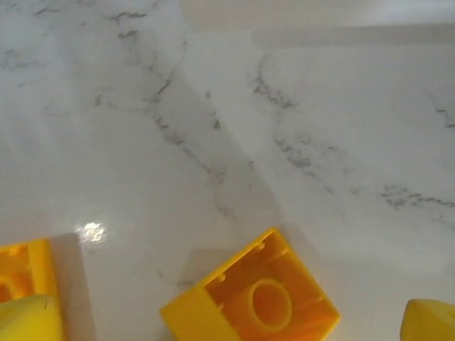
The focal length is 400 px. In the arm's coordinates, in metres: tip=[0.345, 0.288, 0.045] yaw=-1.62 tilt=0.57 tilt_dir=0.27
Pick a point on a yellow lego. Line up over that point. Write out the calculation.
Yellow lego: at (247, 325)
Where the gripper would land: (237, 312)
Gap right in the image: about 0.003 m
Gap up in the image: about -0.004 m
Image right, in the arm's axes = (cos(yaw), sin(yaw)) = (cos(-1.62), sin(-1.62)) = (-0.049, -0.999)
Image up, in the arm's axes = (-sin(yaw), cos(yaw)) = (0.999, -0.049)
Move = gap right * image right + gap up * image up = 0.003 * (-0.049, -0.999) + (-0.004) * (0.999, -0.049) = (-0.004, -0.003) m
New position = tip + move = (0.345, 0.288) + (-0.004, -0.003) = (0.341, 0.285) m
Distance to move = sqrt((-0.004)^2 + (-0.003)^2) = 0.005 m
Lined up before moving (within 0.02 m)? 0.005 < 0.02, so yes
